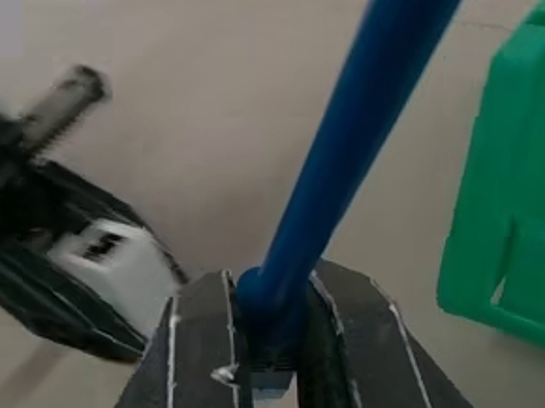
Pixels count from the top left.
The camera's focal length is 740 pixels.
Q1. Report the depth difference of point 232,215 with respect to point 143,392. Use mm. No need to be exact. Say it as you would aloud.
A1. two hundred six millimetres

Q2. Estimate the distance from the camera to point 312,397. Use mm. No need to be exact. Say it as you would aloud.
A2. seventy-eight millimetres

Q3. Depth to point 314,258, please. Use mm. No need to be exact. Say it as you would aloud.
A3. seventy-seven millimetres

Q4. Distance of point 47,298 from the lens, in mm? No need to be exact. Say it as you would aloud.
A4. one hundred ninety-six millimetres

Q5. Distance from point 232,215 to point 143,392, in mm? No need to be exact. Say it as you would aloud.
A5. two hundred seven millimetres

Q6. Give me the range from the camera to point 356,81. Use mm. No need to be exact. Say it as you would aloud.
A6. sixty-four millimetres

Q7. Does point 299,314 sit beyond the 40 millimetres mark from the camera? Return a boolean.
A7. true

